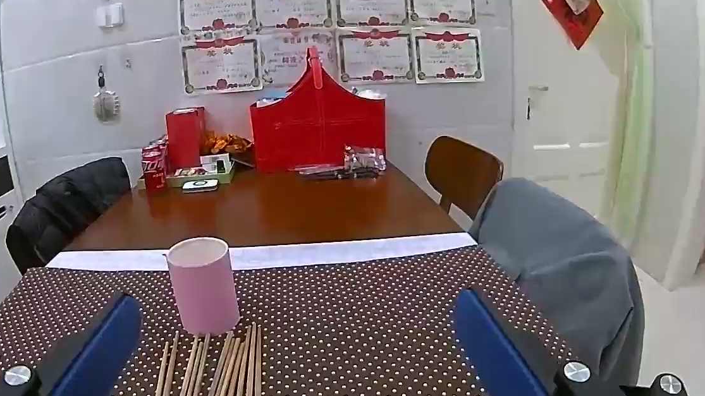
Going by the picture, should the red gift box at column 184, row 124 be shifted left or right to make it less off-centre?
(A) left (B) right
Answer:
B
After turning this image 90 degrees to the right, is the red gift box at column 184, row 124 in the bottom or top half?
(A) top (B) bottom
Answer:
A
